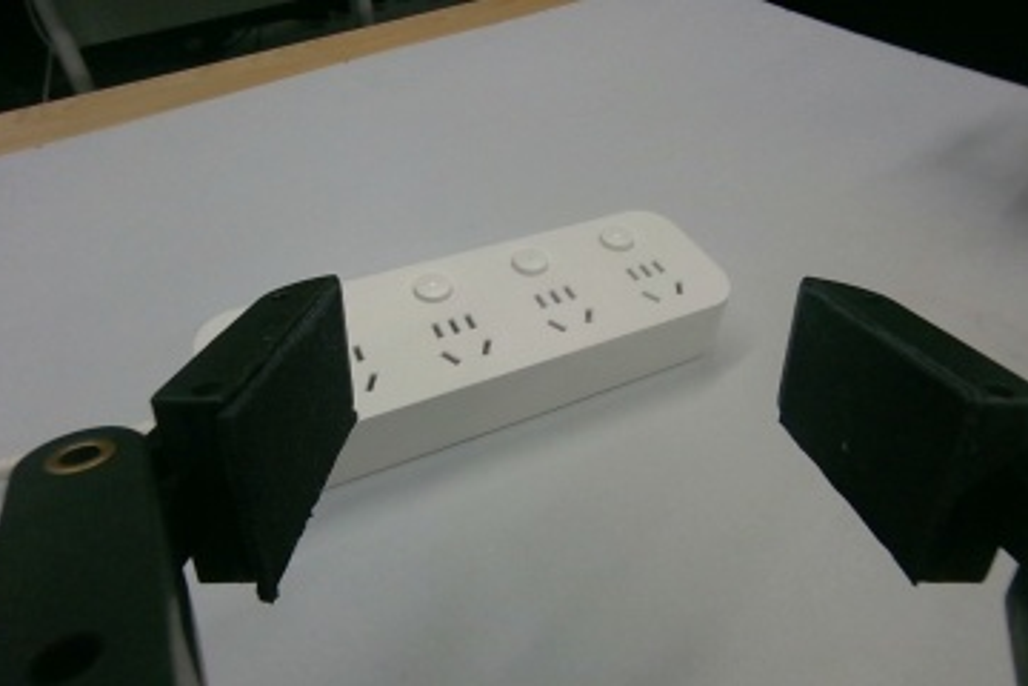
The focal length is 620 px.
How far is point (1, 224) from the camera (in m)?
0.31
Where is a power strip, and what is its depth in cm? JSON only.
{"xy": [495, 332], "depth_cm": 22.8}
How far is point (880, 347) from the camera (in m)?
0.08
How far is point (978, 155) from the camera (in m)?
0.41
